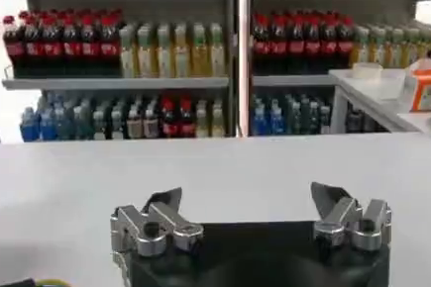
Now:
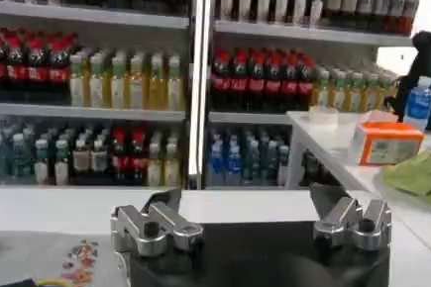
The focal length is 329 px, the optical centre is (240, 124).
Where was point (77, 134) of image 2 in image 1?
[128, 104]
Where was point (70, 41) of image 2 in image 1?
[116, 16]
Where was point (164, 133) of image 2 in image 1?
[209, 100]
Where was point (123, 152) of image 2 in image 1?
[172, 119]
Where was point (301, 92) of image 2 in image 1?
[341, 51]
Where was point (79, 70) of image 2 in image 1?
[128, 44]
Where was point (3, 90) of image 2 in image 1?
[62, 67]
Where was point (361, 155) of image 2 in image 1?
[412, 102]
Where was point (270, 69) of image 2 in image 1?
[310, 31]
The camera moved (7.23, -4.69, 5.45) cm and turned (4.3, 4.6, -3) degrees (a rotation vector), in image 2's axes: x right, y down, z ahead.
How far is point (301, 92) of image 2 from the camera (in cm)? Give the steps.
Same point in image 1: (341, 51)
Lens distortion: small
Corrected for the turn = (341, 51) rotated by (-4.3, -4.6, 3) degrees = (315, 82)
Shift in x = 315 - 301 = 14 px
Pixels from centre = 315 - 240 = 75 px
Depth = (focal length * move right - pixels from centre * move ahead) / shift = (329 * 7.23 - 75 * 5.45) / 14 = (2378.67 - 408.75) / 14 = 1969.92 / 14 = 140.7 cm
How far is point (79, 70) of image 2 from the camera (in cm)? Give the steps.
Same point in image 1: (128, 44)
Lens distortion: small
Corrected for the turn = (128, 44) rotated by (-4.3, -4.6, 3) degrees = (104, 61)
Shift in x = 104 - 79 = 25 px
Pixels from centre = 104 - 240 = -136 px
Depth = (focal length * move right - pixels from centre * move ahead) / shift = (329 * 7.23 - (-136) * 5.45) / 25 = (2378.67 - (-741.2)) / 25 = 3119.87 / 25 = 124.8 cm
